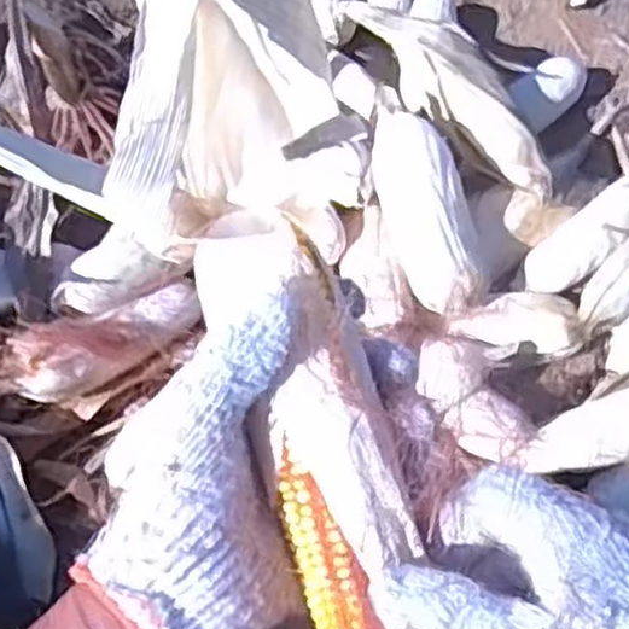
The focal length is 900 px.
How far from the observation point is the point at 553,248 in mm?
846

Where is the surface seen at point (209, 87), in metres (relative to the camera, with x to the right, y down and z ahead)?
(-0.037, -0.080, 0.317)

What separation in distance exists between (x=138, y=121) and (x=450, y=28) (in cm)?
72.3

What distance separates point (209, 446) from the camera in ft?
0.990

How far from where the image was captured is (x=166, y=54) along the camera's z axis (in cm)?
24.6

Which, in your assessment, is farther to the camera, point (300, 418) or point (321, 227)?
point (321, 227)

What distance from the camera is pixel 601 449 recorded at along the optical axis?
0.731m

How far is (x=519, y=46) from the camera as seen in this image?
104.1 centimetres

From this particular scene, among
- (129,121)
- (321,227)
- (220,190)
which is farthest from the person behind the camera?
(321,227)

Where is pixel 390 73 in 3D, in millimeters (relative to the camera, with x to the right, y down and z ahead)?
(83, -263, 977)

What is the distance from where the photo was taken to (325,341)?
1.055 ft

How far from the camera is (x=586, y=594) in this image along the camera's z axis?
0.880 feet

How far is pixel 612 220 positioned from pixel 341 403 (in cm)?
61.1

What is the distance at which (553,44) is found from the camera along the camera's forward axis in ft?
3.404

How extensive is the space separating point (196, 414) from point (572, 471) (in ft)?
1.654

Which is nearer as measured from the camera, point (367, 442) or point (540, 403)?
point (367, 442)

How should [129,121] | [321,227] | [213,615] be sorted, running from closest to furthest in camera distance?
[129,121] → [213,615] → [321,227]

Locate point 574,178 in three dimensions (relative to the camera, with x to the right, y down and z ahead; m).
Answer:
(0.259, -0.136, 0.892)

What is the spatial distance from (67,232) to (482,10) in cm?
55.7

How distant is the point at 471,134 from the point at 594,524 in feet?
2.100

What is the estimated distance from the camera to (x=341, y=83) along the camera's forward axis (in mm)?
929

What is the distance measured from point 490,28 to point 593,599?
90.0 cm

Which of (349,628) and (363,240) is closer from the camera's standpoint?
(349,628)
